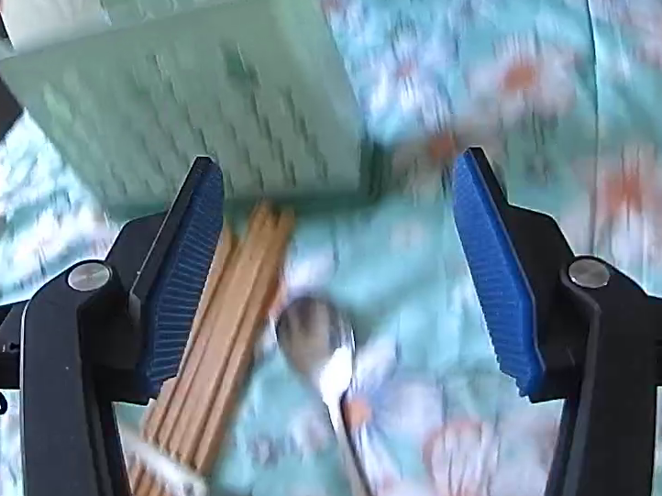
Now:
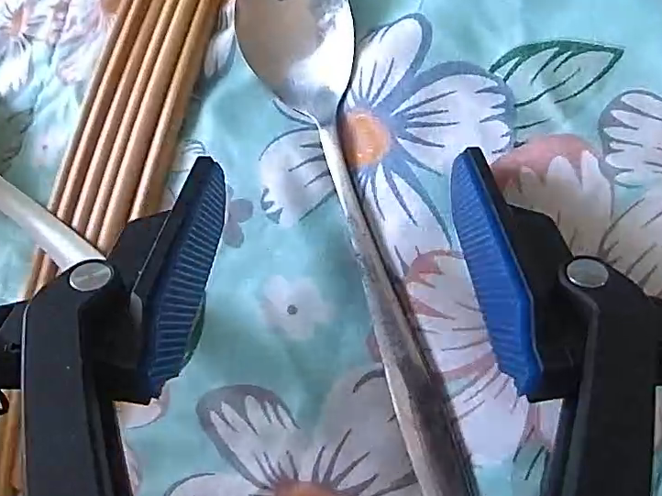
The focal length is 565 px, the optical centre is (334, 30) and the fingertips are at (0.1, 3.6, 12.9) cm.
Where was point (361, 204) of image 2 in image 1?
[352, 449]
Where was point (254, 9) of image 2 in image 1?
[291, 332]
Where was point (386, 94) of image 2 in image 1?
[371, 389]
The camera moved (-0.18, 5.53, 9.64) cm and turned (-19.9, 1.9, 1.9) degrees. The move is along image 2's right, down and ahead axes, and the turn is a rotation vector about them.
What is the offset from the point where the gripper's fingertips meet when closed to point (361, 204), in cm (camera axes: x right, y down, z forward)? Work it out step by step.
In image 1: (352, 449)
Lens distortion: too large to triangulate
Estimated depth ~ 13.5 cm
Right of the camera ~ 0.7 cm
Down from the camera ~ 4.3 cm
Offset = (right, down, depth) - fingertips = (0.7, 4.3, 13.5) - (0.1, 3.6, 12.9) = (0.6, 0.7, 0.6) cm
Between the fingers? yes
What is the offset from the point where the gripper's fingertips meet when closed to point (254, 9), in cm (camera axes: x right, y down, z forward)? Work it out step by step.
In image 1: (291, 332)
Lens distortion: too large to triangulate
Estimated depth ~ 16.1 cm
Right of the camera = (x - centre x) * depth / focal length = (254 - 334) * 16.1 / 565 = -2.3 cm
Down from the camera = (y - centre y) * depth / focal length = (9 - 30) * 16.1 / 565 = -0.6 cm
Offset = (right, down, depth) - fingertips = (-2.3, -0.6, 16.1) - (0.1, 3.6, 12.9) = (-2.4, -4.2, 3.2) cm
Between the fingers? no
